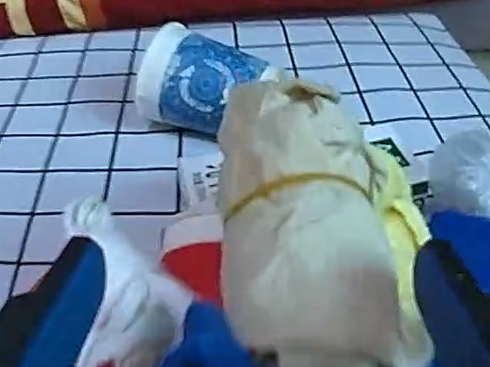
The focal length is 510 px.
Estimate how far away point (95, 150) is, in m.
0.342
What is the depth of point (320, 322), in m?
0.113
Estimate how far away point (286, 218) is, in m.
0.130
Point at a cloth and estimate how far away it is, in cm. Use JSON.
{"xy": [308, 261], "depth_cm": 12.2}
